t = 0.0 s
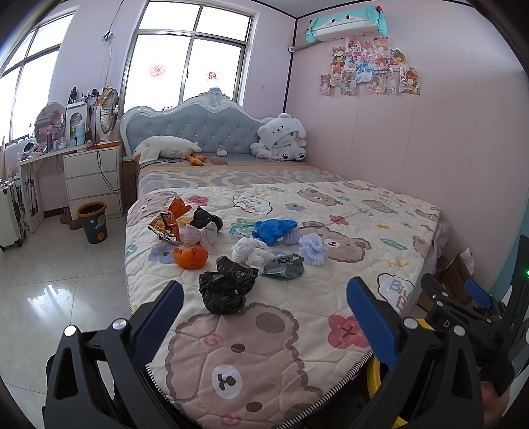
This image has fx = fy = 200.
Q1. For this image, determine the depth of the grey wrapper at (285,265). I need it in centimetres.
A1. 36.3

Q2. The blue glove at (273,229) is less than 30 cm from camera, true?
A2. no

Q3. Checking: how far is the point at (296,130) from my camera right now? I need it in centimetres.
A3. 218.1

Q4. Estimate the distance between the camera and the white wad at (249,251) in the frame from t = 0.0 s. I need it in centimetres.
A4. 39.1

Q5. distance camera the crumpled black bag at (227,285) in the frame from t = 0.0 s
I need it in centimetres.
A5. 27.2

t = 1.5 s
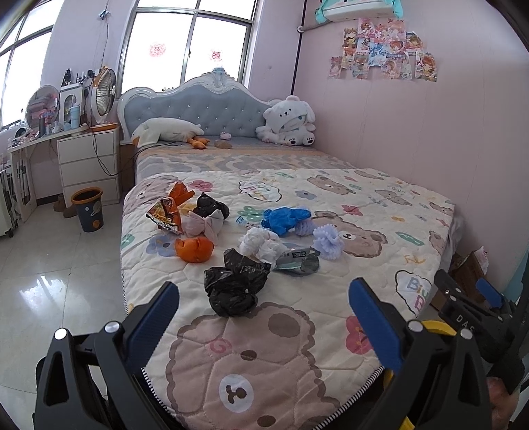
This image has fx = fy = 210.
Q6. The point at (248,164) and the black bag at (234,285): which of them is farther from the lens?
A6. point at (248,164)

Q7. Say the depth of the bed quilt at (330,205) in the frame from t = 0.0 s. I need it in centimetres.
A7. 90.8

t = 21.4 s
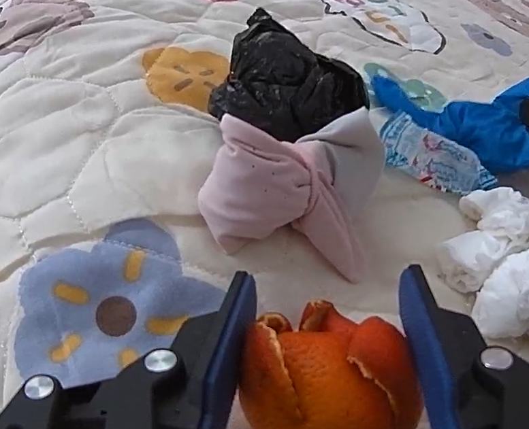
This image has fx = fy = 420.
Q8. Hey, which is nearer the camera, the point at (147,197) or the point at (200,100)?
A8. point at (147,197)

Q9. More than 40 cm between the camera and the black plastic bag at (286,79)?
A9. no

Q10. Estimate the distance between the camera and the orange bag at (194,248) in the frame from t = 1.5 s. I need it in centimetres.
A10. 33.2

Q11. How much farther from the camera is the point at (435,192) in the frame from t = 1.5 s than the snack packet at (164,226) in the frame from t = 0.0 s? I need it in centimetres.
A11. 86.4

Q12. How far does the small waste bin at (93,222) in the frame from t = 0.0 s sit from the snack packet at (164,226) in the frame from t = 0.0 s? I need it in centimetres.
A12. 128.1

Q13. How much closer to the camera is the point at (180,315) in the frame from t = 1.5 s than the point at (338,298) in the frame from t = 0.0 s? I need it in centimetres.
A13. 11.2

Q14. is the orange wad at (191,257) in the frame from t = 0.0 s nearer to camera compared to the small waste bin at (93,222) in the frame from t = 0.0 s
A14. yes

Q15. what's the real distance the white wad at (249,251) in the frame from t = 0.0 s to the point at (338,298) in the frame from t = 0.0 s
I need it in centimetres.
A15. 19.5

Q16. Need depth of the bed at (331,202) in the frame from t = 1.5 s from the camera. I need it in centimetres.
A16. 75.5

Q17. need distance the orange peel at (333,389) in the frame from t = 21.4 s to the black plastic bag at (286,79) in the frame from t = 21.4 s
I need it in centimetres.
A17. 13.7

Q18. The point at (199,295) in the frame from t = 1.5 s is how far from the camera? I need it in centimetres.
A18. 27.7

